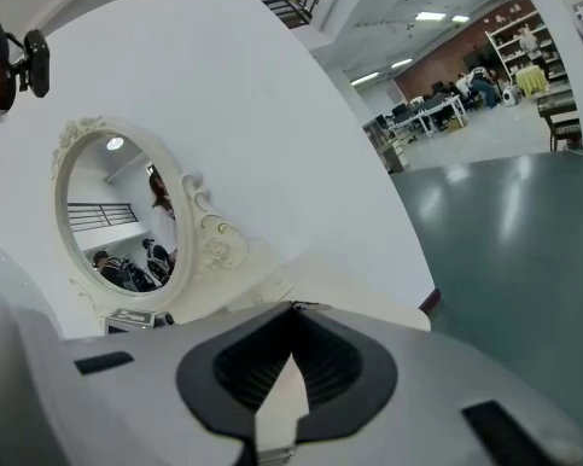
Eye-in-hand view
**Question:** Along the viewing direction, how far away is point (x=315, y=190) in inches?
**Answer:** 22.9

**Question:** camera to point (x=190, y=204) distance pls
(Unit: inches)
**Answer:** 18.4

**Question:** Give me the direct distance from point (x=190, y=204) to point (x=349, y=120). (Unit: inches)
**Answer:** 24.2

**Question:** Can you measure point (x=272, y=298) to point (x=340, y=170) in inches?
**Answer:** 18.3

